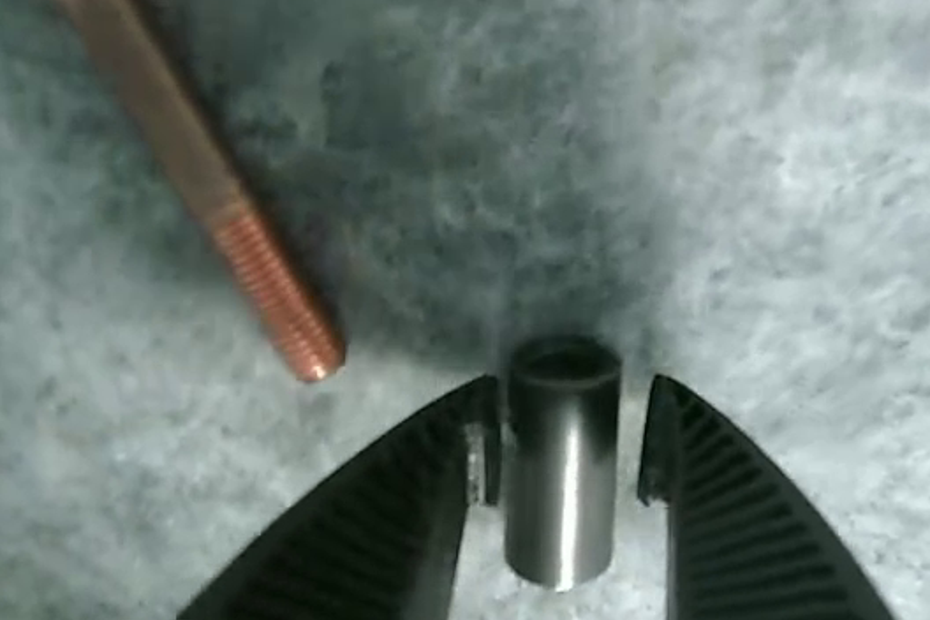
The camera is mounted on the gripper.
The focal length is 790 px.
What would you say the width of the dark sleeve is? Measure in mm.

16

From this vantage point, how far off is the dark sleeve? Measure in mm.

111

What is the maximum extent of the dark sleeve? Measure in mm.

37

